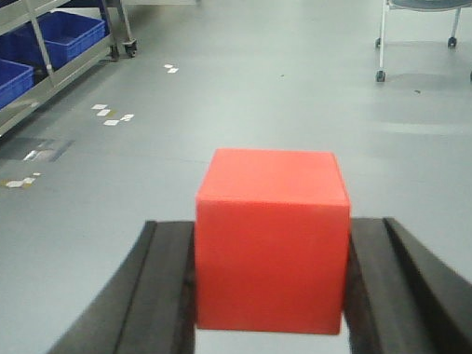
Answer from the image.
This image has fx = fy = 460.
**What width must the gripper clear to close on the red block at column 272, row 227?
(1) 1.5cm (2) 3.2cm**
2

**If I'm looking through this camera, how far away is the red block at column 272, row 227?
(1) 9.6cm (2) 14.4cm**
1

